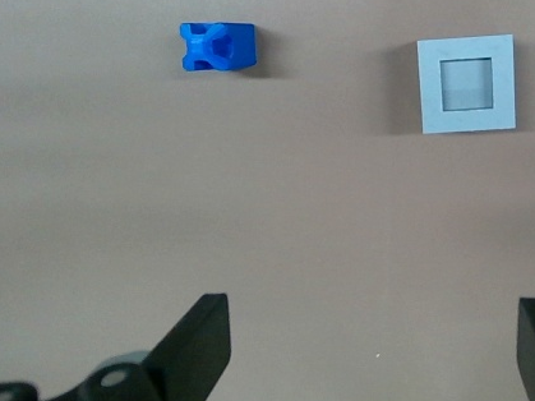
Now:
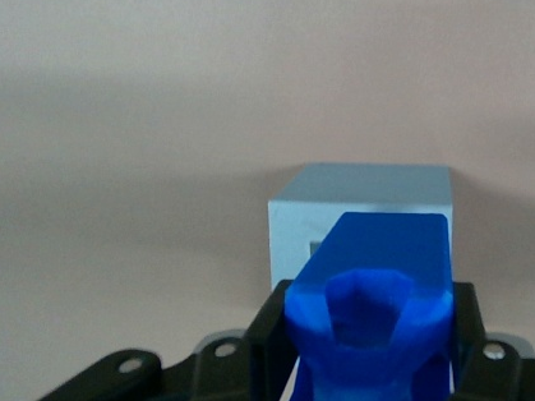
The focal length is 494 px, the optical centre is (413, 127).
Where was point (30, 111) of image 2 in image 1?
[253, 23]
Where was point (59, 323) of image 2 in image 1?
[272, 154]
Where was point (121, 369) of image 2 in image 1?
on the gripper
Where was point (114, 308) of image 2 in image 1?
[305, 141]
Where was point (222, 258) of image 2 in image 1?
[370, 103]
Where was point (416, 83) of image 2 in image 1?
out of view
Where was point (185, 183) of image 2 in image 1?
[346, 58]
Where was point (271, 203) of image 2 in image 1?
[418, 41]
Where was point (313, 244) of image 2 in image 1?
[440, 61]
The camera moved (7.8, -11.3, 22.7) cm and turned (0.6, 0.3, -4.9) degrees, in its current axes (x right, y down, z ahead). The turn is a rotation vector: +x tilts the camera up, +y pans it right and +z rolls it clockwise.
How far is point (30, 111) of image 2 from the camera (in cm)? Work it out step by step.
Same point in image 1: (253, 23)
Lens distortion: too large to triangulate
Depth ≈ 31.3 cm
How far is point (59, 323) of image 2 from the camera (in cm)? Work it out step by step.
Same point in image 1: (272, 154)
Lens distortion: small
Corrected for the turn = (272, 154) rotated by (-0.6, -0.3, 4.9) degrees = (267, 147)
Disparity in x = 267 − 59 = 208 px
Pixels from centre = 267 − 413 = -146 px
Depth = (focal length × move right − pixels from centre × move ahead) / disparity = (494 × 7.8 − (-146) × 22.7) / 208 = (3853.2 − (-3314.2)) / 208 = 7167.4 / 208 = 34.5 cm
